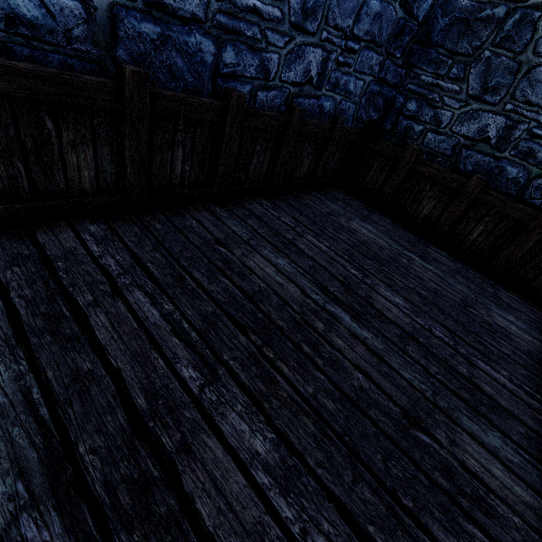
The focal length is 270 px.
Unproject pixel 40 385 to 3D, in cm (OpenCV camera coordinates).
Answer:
(-107, 53, 126)

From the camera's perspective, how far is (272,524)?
1121mm

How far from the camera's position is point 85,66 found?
174cm

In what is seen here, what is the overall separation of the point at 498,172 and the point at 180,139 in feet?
14.2

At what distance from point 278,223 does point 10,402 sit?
8.63 feet

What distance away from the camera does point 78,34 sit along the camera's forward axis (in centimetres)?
163

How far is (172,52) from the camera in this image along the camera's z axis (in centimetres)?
202

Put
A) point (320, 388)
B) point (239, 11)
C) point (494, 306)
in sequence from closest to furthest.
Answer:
point (320, 388) < point (239, 11) < point (494, 306)

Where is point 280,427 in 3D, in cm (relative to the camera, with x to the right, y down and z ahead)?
(5, 83, 143)

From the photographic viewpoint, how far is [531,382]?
2363mm

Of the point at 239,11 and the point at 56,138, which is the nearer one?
the point at 56,138

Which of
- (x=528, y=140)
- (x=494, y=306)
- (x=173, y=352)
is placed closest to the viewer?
(x=173, y=352)

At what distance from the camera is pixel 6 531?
2.96 feet

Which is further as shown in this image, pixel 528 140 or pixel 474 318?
pixel 528 140

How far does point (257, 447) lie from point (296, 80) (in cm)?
343

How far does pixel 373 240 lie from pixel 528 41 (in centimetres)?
307

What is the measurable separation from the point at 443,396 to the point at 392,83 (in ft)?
14.6

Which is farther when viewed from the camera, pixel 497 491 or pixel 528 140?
pixel 528 140

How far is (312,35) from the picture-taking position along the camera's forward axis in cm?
278

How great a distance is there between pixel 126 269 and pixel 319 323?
4.88 ft

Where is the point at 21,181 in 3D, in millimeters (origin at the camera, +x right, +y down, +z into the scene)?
(-1681, -602, 1826)

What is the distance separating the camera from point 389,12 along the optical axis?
11.0ft

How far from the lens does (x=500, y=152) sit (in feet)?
12.6
